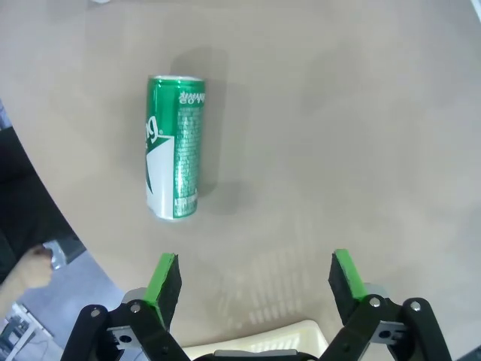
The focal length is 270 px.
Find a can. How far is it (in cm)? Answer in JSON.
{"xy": [176, 98], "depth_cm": 21.2}
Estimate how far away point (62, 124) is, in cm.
27.8
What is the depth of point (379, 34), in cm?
20.9
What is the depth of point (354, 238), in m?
0.29
